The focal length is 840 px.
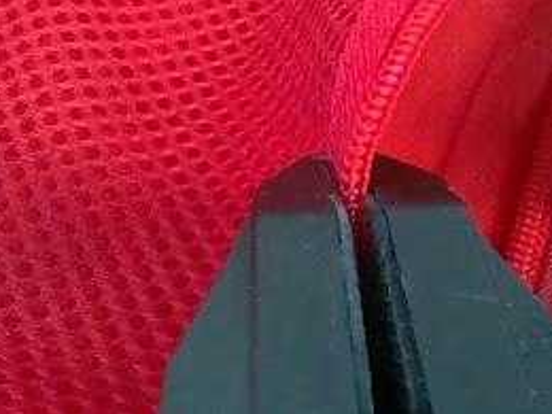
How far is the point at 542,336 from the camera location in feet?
0.214

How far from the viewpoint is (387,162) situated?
0.283 ft

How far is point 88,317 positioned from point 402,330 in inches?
2.25

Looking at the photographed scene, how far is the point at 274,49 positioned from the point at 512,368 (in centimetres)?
8.0

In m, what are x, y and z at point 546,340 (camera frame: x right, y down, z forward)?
(0.021, 0.010, 0.065)

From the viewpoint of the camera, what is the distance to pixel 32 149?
0.413ft

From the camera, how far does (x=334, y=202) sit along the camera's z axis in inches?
3.06

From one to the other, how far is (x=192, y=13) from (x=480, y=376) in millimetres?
94

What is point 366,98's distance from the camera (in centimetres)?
8.7

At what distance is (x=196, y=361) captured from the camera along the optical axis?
6.5 centimetres

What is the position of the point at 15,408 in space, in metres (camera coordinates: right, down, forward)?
(-0.031, 0.024, 0.104)

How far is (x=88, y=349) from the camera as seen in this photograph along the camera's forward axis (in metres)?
0.110

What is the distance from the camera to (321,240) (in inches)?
2.85

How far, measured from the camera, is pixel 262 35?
0.135m

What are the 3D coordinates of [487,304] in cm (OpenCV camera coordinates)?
(1.7, 0.8, 6.7)

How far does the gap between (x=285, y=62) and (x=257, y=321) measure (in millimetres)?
71

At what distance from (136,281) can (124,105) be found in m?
0.030
